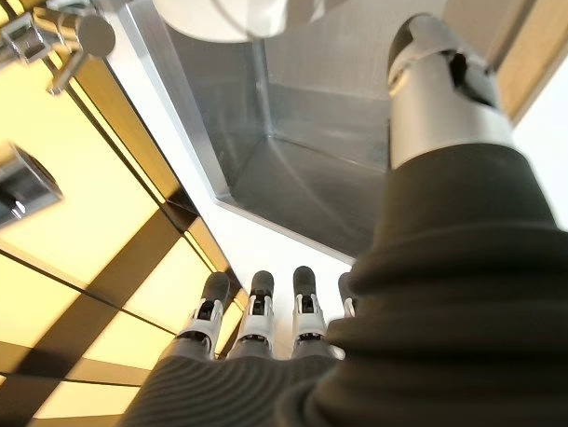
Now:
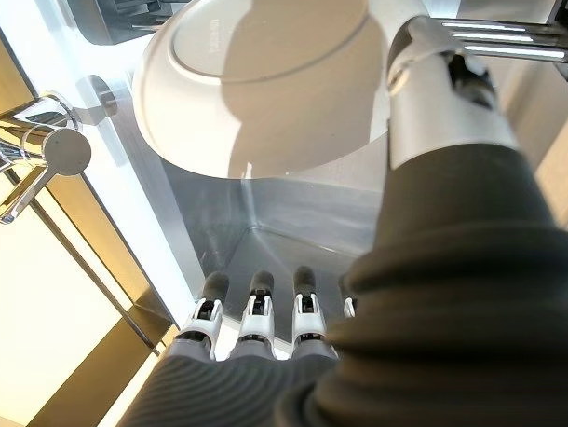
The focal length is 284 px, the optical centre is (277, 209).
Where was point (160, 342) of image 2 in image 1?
[187, 231]
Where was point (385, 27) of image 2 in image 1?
out of view
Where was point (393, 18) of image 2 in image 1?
out of view
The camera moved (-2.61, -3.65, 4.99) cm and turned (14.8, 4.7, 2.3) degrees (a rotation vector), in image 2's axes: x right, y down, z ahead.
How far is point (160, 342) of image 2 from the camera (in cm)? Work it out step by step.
Same point in image 1: (187, 231)
Lens distortion: small
Corrected for the turn = (187, 231) rotated by (-14.8, -4.7, -2.3) degrees = (157, 315)
Disparity in y = 315 − 342 = -27 px
Pixels from centre = 315 − 209 = 106 px
Depth = (focal length × move down − pixels from centre × move ahead) ÷ disparity = (284 × (-3.65) − 106 × 4.99) ÷ (-27) = (-1036.6 − 528.94) ÷ (-27) = -1565.54 ÷ (-27) = 58.0 cm
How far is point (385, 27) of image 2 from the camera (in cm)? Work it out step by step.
Same point in image 1: out of view, so can't triangulate
Depth ≈ 13.4 cm
